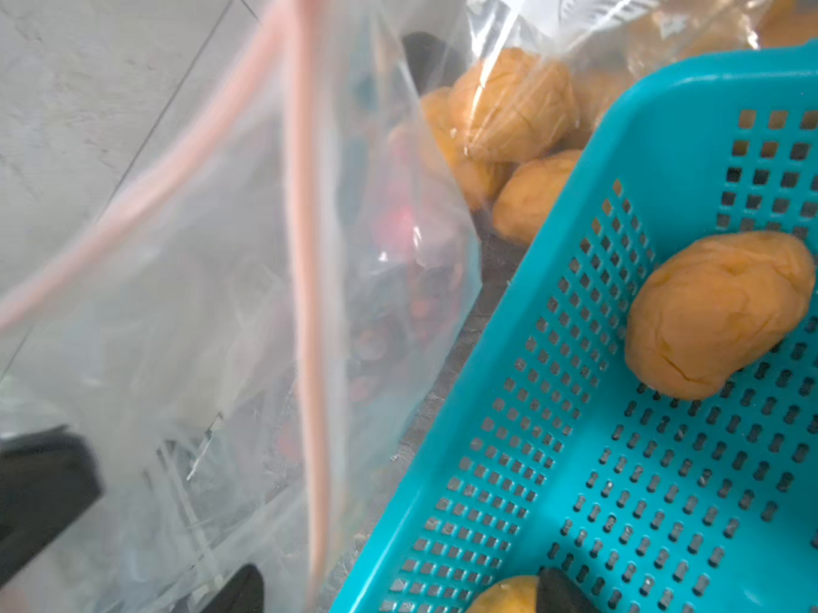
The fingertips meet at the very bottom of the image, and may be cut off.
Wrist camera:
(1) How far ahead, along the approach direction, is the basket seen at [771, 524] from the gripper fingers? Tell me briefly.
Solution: Approx. 7.4cm.
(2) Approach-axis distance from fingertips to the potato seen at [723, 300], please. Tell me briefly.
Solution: Still 11.4cm.
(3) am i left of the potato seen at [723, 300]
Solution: yes
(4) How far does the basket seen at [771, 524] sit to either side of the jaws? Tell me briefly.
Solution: Best guess: 17.1cm to the right.
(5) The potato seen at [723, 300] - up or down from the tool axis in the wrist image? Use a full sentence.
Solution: Shift up, then it points at the potato seen at [723, 300].
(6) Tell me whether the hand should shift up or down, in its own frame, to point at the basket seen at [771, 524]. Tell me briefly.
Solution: It's down in the gripper's frame.
